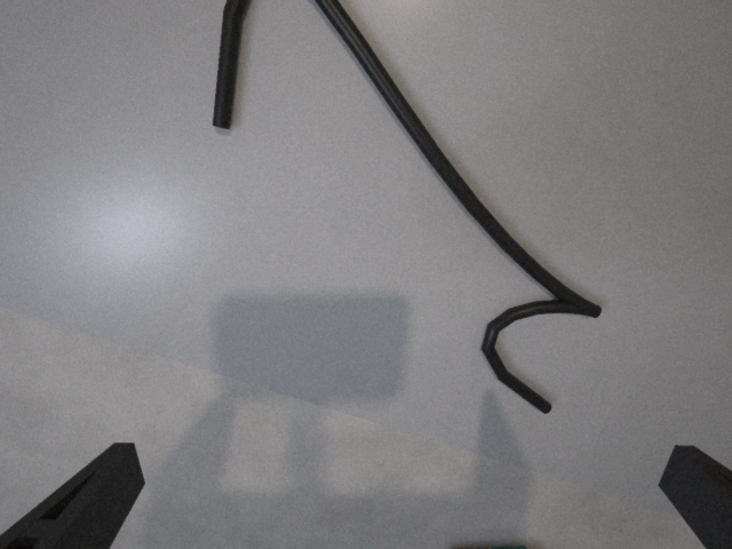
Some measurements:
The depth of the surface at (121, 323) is 0.183m.
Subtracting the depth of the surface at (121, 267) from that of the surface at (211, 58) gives -0.031m.
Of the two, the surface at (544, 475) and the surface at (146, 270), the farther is the surface at (544, 475).
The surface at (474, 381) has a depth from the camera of 0.196m.
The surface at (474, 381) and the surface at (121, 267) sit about 0.179m from each other.
